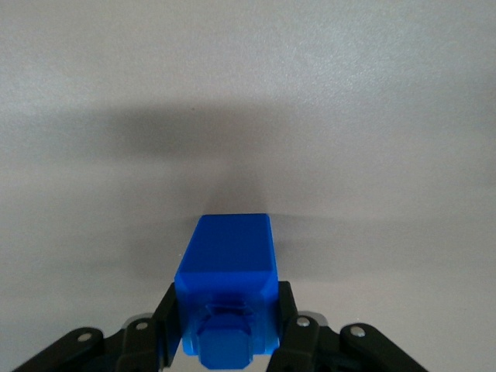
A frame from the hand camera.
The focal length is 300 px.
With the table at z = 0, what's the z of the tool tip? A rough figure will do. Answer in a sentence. The drop is 0.05 m.
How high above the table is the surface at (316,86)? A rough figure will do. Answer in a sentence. Its height is 0.00 m.
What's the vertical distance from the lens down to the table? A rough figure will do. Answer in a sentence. It's 0.18 m up.
